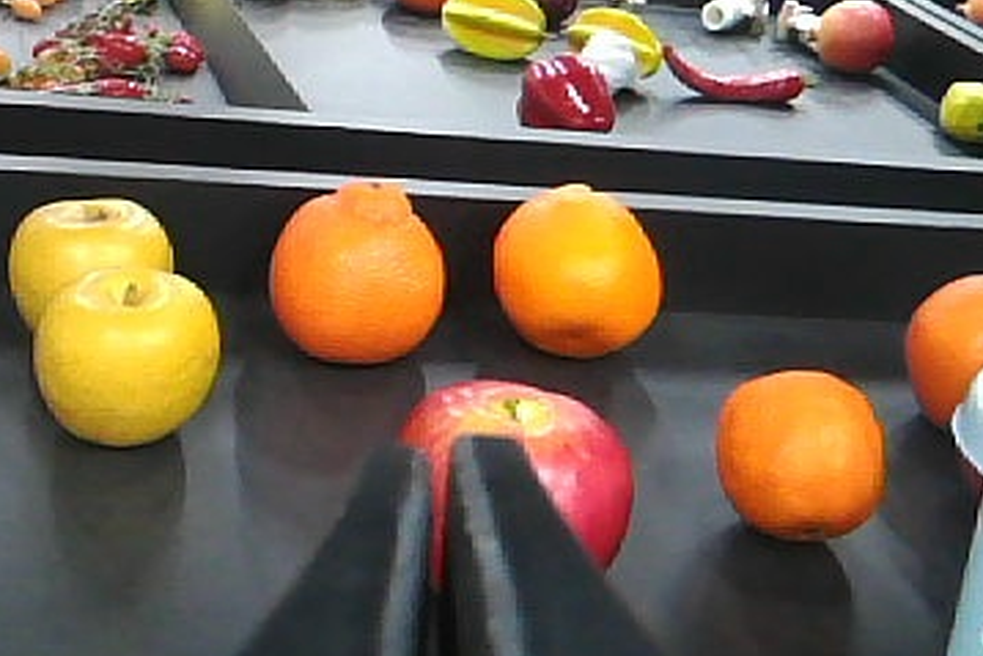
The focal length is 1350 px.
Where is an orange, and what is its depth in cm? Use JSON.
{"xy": [358, 270], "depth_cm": 69.6}
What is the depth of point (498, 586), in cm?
9.1
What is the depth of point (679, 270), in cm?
83.9
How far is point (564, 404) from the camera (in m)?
0.558
